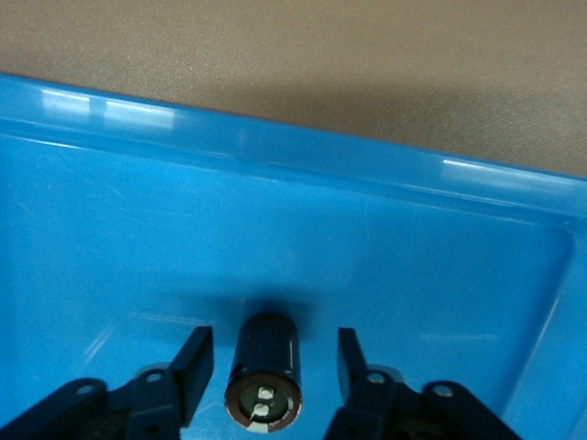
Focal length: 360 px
(1) how about the capacitor at (266, 372), is it farther than 6.3 cm from the camera
1: Yes 2: No
Solution: 1: Yes
(2) how much farther is point (69, 354) compared to point (473, 183)
1: 5 cm 2: 3 cm
Solution: 1: 5 cm
(3) Tell me if point (190, 43) is nearer to the camera than 7 cm.
1: No 2: Yes
Solution: 1: No
(4) what is distance of point (139, 84) to the camera
1: 9 cm 2: 14 cm
Solution: 2: 14 cm
(5) From the camera, how far is point (530, 324)?
1: 18 cm 2: 8 cm
Solution: 1: 18 cm
(6) How far apart, point to point, are the capacitor at (266, 372) and point (190, 43)?
1: 25 cm 2: 7 cm 3: 13 cm 4: 3 cm
Solution: 3: 13 cm
(7) Does point (13, 175) sit beyond the 20 cm mark from the camera?
1: No 2: Yes
Solution: 1: No
(8) Quick one: depth of point (191, 305)?
1: 34 cm 2: 70 cm 3: 8 cm 4: 17 cm
Solution: 4: 17 cm
